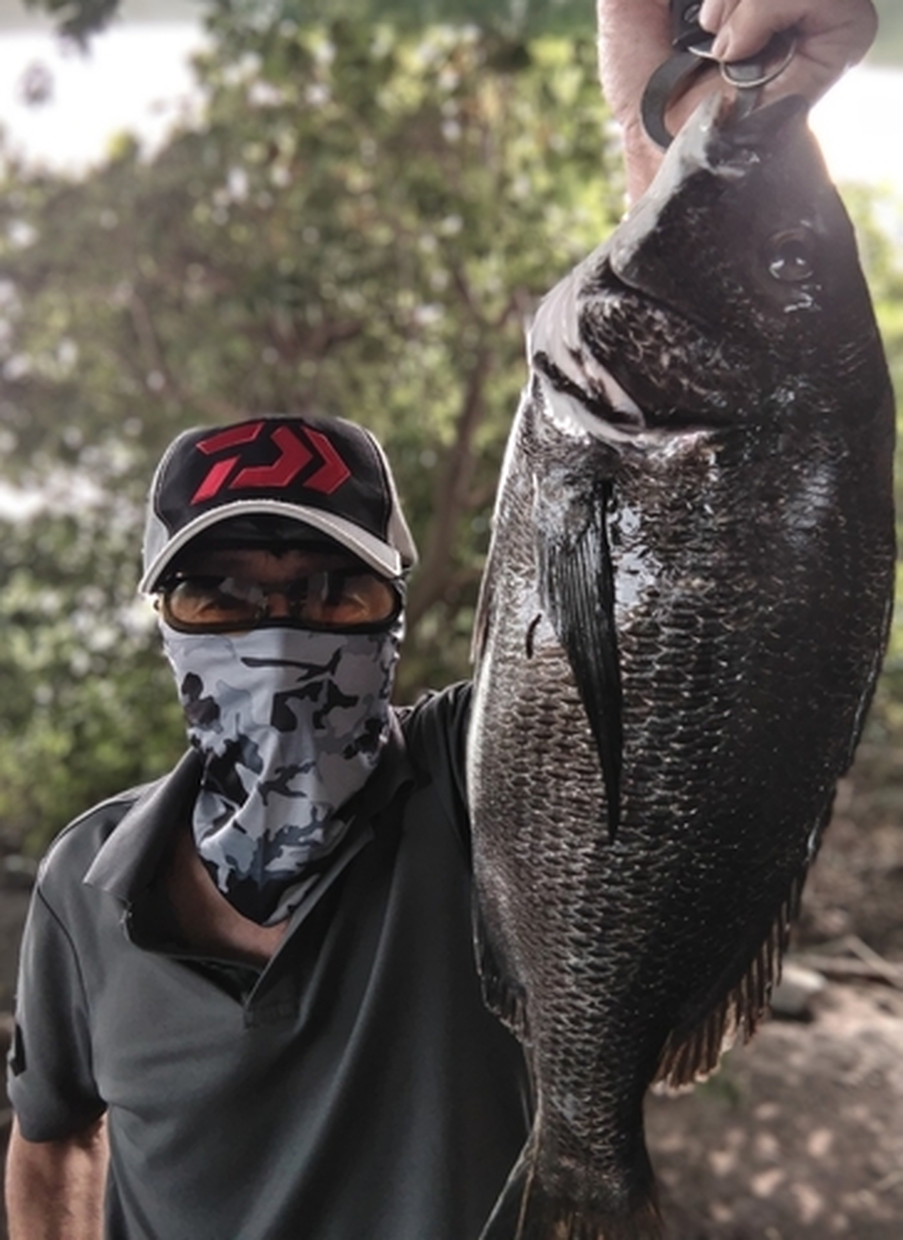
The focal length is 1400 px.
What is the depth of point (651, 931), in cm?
82.3
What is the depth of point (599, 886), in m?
0.829
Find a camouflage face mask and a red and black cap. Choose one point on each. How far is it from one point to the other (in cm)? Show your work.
Camouflage face mask: pixel (279, 750), depth ~ 95.3 cm
Red and black cap: pixel (279, 487), depth ~ 92.9 cm
Offset in the image plane ~ 17.7 cm
Depth offset = 95.3 - 92.9 = 2.4 cm
Straight-line distance = sqrt(offset in the image plane**2 + depth offset**2) = sqrt(17.7**2 + 2.4**2) = 17.9 cm
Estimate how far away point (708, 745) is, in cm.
78.8
